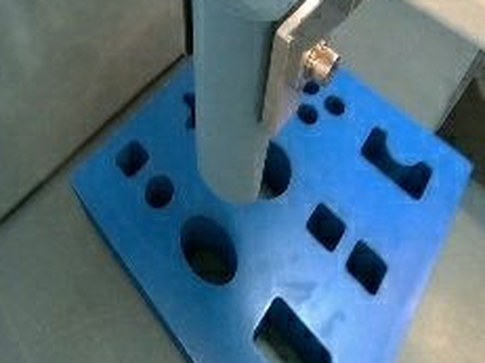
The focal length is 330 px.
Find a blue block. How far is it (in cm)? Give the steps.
Pixel: (326, 273)
Opposite edges: (175, 337), (400, 112)
Size in pixels = √((400 − 175)² + (337 − 112)²) = 318 px
Real size ≈ 23.3 cm
Depth = focal length × real size ÷ size in pixels = 330 × 23.3 ÷ 318 = 24.2 cm
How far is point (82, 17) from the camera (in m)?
0.321
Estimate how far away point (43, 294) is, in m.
0.265
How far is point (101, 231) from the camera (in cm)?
24.3
